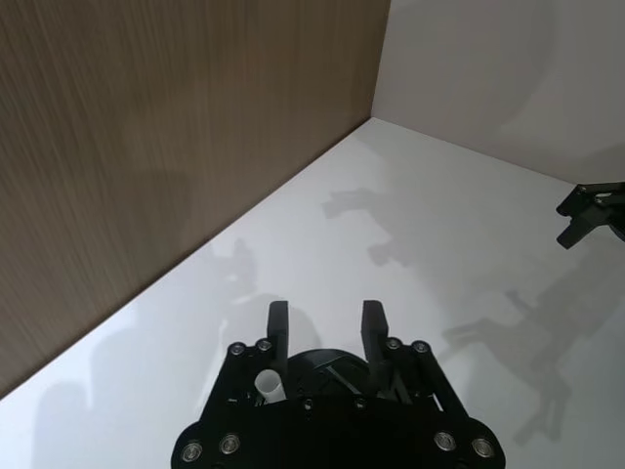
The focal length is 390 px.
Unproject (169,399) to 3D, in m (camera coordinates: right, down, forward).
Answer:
(-0.124, 0.142, 0.333)

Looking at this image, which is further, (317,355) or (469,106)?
(469,106)

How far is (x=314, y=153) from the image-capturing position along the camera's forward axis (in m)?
0.648

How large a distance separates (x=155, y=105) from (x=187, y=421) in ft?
0.892

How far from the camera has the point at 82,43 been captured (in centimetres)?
26.0

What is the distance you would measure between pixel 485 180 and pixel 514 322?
0.297m

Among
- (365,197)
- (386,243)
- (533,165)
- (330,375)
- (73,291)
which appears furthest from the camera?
(533,165)

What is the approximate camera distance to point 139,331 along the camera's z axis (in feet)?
1.242

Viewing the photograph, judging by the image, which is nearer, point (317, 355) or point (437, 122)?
point (317, 355)

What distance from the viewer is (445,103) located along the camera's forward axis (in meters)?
0.691

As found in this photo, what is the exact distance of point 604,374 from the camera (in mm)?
375

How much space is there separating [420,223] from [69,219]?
0.417 meters

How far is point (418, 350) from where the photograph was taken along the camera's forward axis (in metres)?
0.154

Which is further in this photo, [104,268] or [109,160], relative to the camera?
[104,268]

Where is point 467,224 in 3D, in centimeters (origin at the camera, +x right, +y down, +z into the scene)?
(22.1, -1.7, 54.4)

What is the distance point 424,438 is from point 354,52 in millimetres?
604

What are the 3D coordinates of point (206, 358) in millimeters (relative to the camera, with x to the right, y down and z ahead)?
(-100, 116, 364)

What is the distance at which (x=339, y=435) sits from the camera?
0.123 metres

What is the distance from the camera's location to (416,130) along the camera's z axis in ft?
2.477

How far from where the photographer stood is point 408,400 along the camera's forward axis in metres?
0.142

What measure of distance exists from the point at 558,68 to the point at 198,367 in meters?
0.640

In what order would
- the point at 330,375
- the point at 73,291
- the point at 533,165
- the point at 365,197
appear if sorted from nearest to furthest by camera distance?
1. the point at 330,375
2. the point at 73,291
3. the point at 365,197
4. the point at 533,165

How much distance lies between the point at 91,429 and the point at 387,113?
69.6 centimetres
